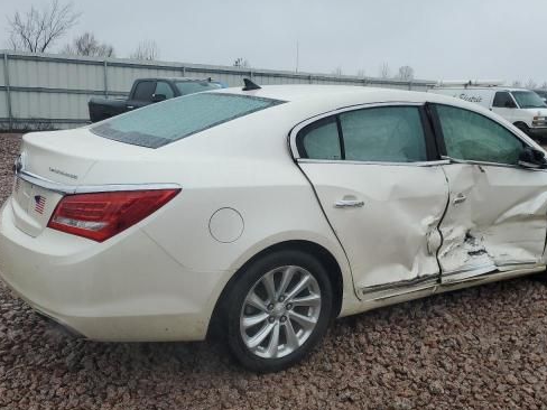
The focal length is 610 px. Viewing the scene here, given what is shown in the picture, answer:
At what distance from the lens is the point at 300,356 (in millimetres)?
3248

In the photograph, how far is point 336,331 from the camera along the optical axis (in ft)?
12.3

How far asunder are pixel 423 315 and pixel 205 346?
1492mm

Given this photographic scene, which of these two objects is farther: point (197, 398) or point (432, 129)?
point (432, 129)

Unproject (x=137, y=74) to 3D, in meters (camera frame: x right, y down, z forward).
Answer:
(-4.26, -4.09, 19.36)

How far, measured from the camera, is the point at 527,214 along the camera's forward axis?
418 cm

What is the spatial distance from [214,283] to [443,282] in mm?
1629

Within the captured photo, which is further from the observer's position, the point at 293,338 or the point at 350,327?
the point at 350,327

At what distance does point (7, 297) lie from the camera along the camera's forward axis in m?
4.23

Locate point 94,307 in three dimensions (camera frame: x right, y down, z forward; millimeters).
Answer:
(-797, 458, 2722)

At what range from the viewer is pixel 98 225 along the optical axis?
271 cm

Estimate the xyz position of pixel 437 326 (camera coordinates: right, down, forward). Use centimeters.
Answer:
(106, 79, 384)

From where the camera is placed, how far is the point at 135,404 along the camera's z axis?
2.94 m

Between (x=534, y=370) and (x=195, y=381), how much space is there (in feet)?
6.19

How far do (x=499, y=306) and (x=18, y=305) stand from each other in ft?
10.8

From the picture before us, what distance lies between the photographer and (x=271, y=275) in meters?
3.02

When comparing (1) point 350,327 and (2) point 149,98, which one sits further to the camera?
(2) point 149,98

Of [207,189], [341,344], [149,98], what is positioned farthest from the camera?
[149,98]

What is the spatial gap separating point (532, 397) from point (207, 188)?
6.50ft

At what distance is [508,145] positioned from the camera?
166 inches

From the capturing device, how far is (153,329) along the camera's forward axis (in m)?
2.83

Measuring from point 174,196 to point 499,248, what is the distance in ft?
7.97

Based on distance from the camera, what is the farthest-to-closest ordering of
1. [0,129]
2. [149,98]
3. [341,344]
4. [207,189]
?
1. [0,129]
2. [149,98]
3. [341,344]
4. [207,189]
